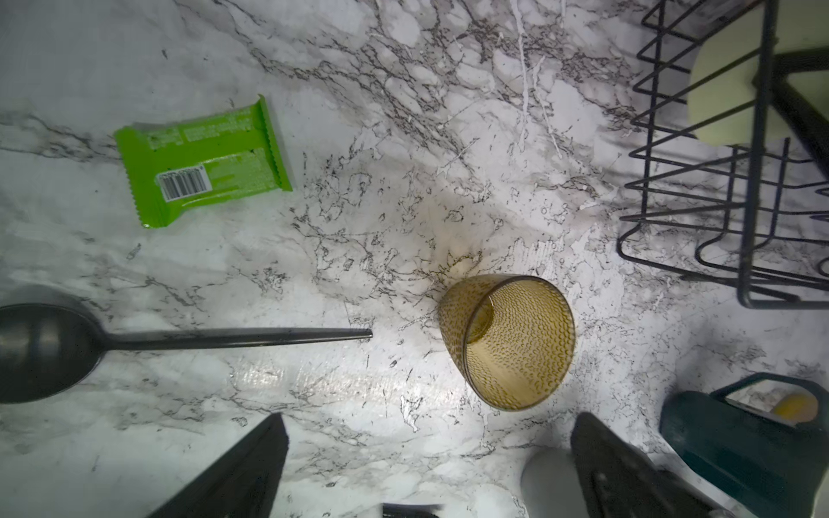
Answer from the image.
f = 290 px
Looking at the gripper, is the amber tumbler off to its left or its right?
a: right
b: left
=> a: right
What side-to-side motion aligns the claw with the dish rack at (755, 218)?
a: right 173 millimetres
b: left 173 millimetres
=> a: right 173 millimetres
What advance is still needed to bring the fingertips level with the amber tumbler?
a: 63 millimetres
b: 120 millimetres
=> b: 120 millimetres
